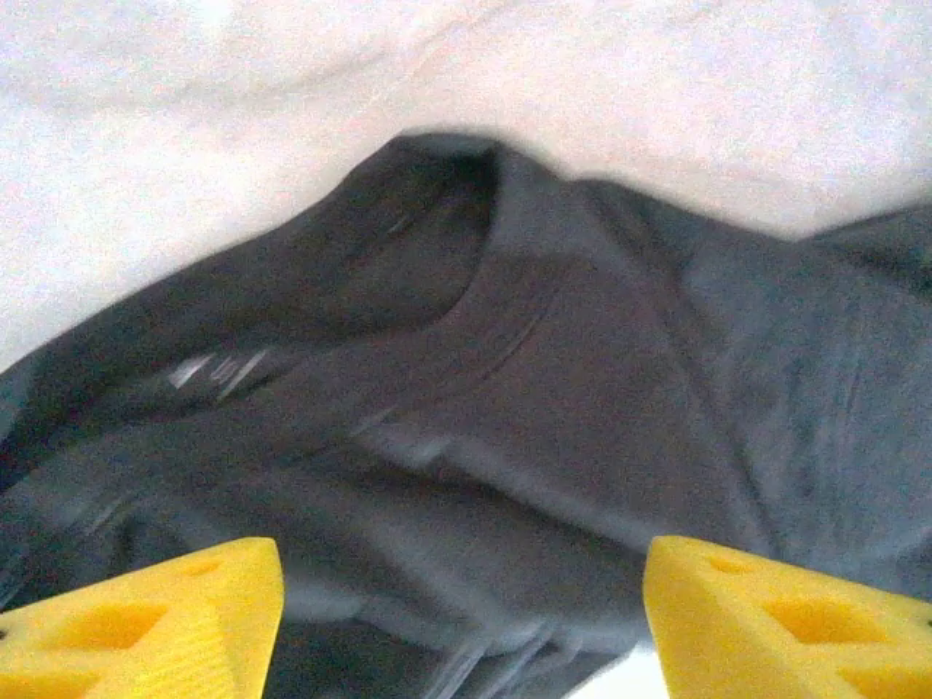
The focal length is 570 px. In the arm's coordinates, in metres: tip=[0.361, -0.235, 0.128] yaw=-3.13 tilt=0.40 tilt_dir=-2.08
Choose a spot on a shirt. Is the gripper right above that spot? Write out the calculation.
Shirt: at (583, 379)
Going straight down, the gripper lands at: (399, 427)
Offset right in the picture: about 0.063 m
Offset up in the picture: about 0.013 m
Picture right, in the arm's axes = (cos(yaw), sin(yaw)) = (cos(-3.13), sin(-3.13)) = (-1.000, -0.012)
Picture up, in the arm's axes = (-sin(yaw), cos(yaw)) = (0.012, -1.000)
Move = offset right * picture right + offset up * picture up = 0.063 * (-1.000, -0.012) + 0.013 * (0.012, -1.000) = (-0.063, -0.014) m
Goal = tip + move = (0.361, -0.235) + (-0.063, -0.014) = (0.298, -0.249) m
Distance to move = sqrt((-0.063)^2 + (-0.014)^2) = 0.065 m
Lined up (within 0.02 m)? 0.065 >= 0.02, so no
